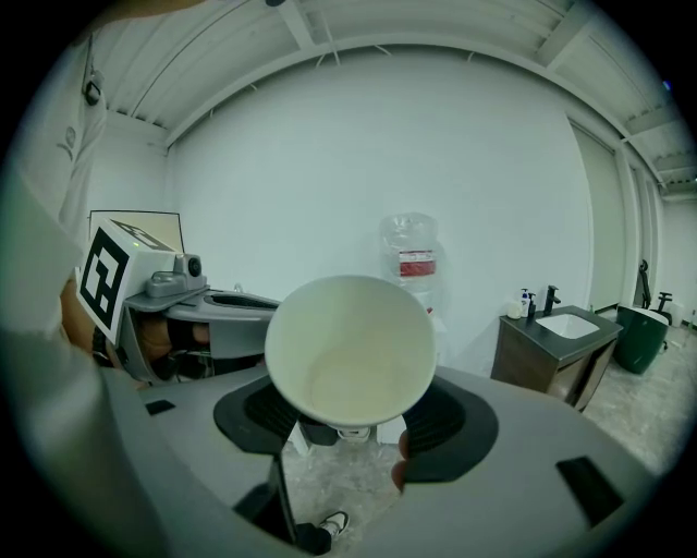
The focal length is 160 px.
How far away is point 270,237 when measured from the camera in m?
0.908

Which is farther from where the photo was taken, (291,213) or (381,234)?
(291,213)

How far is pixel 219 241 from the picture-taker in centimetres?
97.3

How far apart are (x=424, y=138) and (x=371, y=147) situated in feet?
0.971

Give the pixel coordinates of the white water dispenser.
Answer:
(411,265)

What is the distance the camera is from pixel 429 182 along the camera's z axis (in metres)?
0.735

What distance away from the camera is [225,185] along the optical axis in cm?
91.3

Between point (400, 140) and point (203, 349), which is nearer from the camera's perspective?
point (203, 349)

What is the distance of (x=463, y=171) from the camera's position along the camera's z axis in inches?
27.16

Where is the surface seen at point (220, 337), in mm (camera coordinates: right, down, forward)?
(-78, 36, 81)

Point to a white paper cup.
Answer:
(349, 352)

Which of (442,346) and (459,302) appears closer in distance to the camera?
(442,346)

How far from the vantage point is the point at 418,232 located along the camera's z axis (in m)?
0.604

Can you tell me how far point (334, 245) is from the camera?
2.825ft

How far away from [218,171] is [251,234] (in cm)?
64.1

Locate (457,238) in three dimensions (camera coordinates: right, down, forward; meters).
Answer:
(0.565, -0.204, 0.758)

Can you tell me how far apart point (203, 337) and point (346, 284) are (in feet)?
0.311

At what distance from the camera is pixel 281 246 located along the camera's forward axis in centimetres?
90.6

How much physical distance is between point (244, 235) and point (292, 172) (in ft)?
1.621
